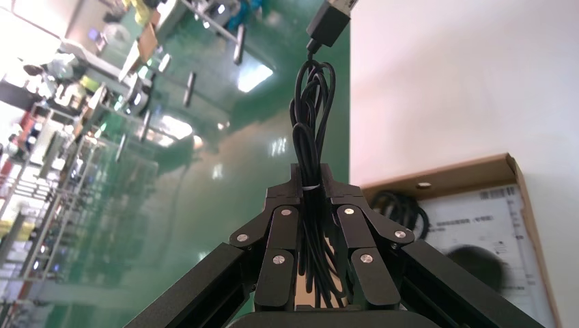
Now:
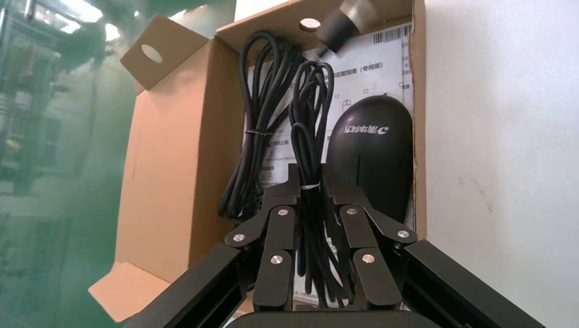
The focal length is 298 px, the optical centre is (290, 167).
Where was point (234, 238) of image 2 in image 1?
on the gripper
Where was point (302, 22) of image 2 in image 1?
[418, 184]
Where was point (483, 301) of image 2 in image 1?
on the gripper
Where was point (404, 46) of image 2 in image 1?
[510, 204]
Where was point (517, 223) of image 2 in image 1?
out of view
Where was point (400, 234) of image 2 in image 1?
on the gripper
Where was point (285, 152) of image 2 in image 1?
hidden
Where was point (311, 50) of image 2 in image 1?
[423, 201]
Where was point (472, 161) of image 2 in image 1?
out of view
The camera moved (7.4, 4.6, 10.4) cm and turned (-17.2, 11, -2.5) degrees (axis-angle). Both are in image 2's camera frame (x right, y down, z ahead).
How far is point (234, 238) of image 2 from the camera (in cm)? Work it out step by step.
Match in image 1: it moves with the camera, so can't triangulate
Depth ≈ 10.9 cm
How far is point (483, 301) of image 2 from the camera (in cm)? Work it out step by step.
Match in image 1: it moves with the camera, so can't triangulate
Depth ≈ 7.9 cm
